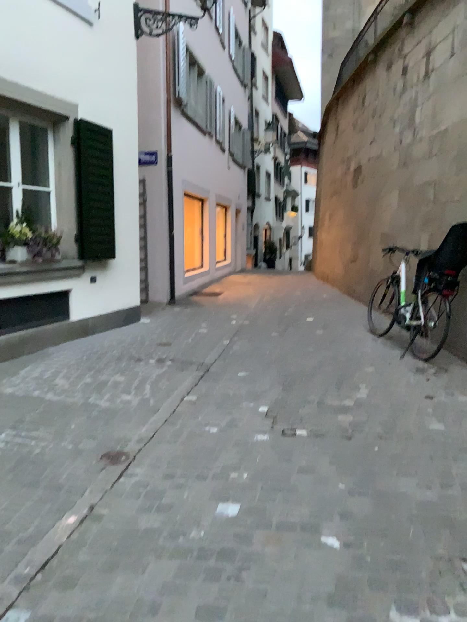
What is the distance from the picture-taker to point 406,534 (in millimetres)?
2213

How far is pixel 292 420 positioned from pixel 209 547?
156cm

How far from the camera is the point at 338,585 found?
1904 mm

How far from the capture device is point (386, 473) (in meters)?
2.78

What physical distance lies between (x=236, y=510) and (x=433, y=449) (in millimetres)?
1352

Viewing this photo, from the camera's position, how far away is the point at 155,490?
2.65 m

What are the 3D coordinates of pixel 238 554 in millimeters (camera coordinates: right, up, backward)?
(24, -1019, -2102)

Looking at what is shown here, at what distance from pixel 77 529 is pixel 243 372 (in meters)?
2.72

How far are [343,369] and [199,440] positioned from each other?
2.05 m

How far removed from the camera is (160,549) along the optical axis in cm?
215

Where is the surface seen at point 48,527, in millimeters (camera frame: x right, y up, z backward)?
(-827, -1005, -2320)

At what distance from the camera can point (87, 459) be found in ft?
9.84

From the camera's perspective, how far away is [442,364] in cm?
488

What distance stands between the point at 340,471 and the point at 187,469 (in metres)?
0.85

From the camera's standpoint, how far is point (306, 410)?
12.5 feet

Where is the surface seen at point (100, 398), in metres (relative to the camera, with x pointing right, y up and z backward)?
(-1.04, -0.74, -4.02)

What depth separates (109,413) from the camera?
3.72 meters
